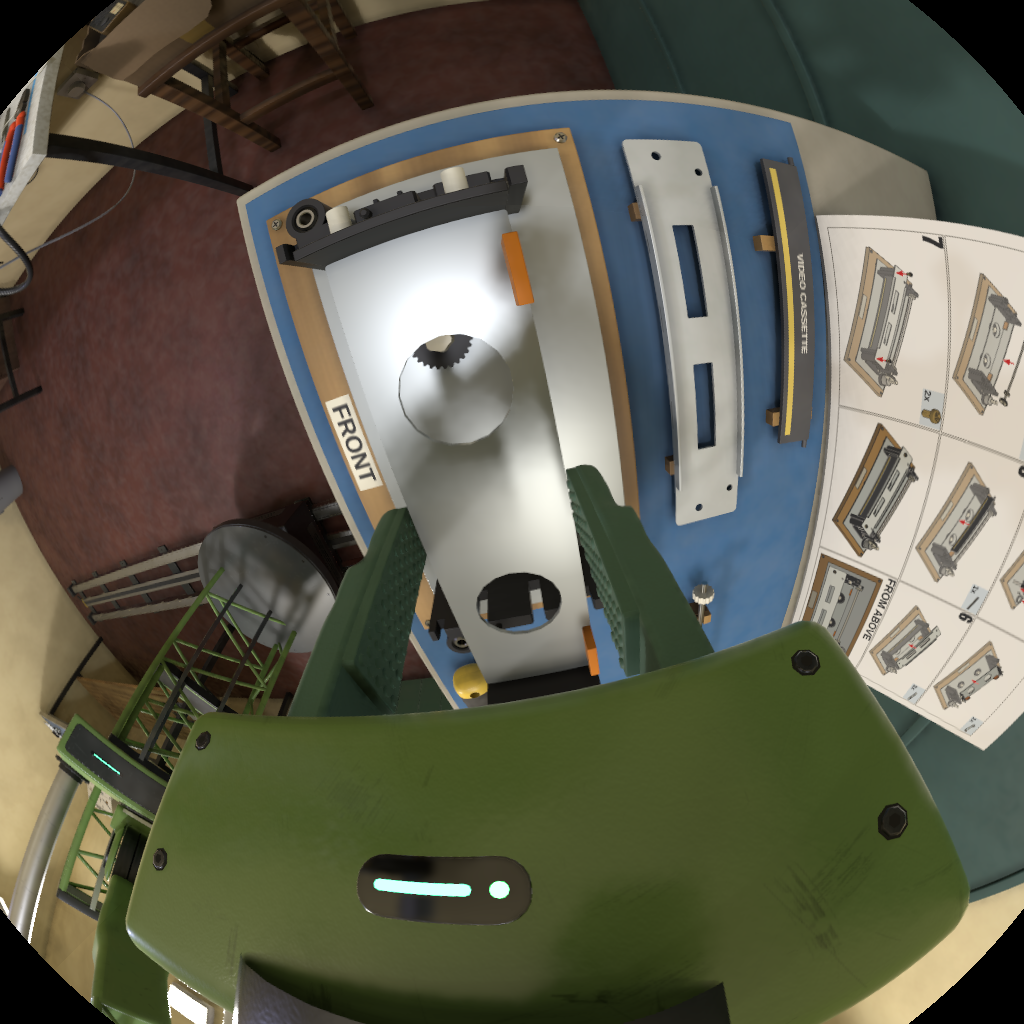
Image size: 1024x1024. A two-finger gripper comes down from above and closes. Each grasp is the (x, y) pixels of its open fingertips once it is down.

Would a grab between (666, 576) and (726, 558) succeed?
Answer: No

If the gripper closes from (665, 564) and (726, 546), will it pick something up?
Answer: No

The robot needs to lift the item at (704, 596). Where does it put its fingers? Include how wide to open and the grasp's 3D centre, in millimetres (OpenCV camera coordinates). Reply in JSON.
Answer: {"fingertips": [[666, 592], [724, 573]], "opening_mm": 54, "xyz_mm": [152, 58, 293]}

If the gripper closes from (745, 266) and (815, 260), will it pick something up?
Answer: Yes

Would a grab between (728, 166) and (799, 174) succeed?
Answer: No

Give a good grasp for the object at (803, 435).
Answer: [[755, 327], [820, 324]]

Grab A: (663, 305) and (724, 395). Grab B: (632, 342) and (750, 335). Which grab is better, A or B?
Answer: B

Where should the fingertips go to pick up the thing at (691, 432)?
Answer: [[642, 346], [743, 334]]

